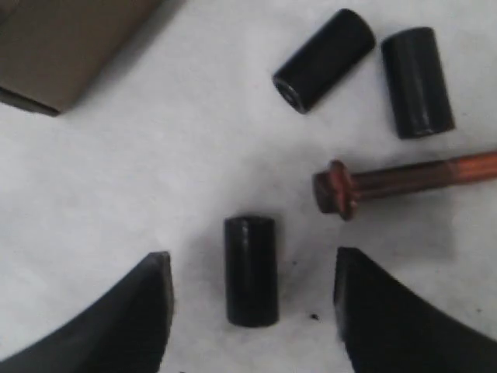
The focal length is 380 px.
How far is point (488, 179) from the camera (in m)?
0.14
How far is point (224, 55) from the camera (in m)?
0.15
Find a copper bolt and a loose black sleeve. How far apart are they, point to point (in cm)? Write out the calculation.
Copper bolt: at (404, 179), depth ≈ 13.8 cm
Loose black sleeve: at (251, 270), depth ≈ 13.0 cm
Offset across the image ≈ 6.3 cm
Depth offset = 13.8 − 13.0 = 0.8 cm
Distance = √(offset across the image² + depth offset²) = √(6.3² + 0.8²) = 6.4 cm
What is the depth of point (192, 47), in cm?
15.3
